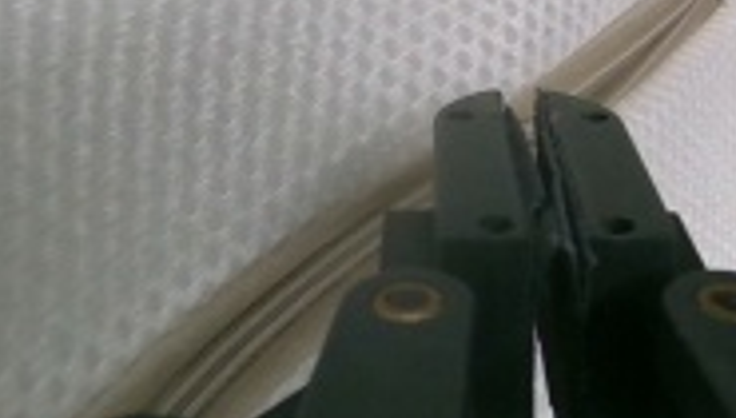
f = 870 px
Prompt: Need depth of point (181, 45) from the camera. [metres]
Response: 0.112 m

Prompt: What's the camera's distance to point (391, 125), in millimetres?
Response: 116 mm

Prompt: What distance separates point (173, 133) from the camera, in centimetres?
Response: 11.1 cm

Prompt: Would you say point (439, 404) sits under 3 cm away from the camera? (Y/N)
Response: N

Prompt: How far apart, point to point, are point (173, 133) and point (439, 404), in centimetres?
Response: 6.2 cm

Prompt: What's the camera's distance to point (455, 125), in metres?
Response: 0.100 m

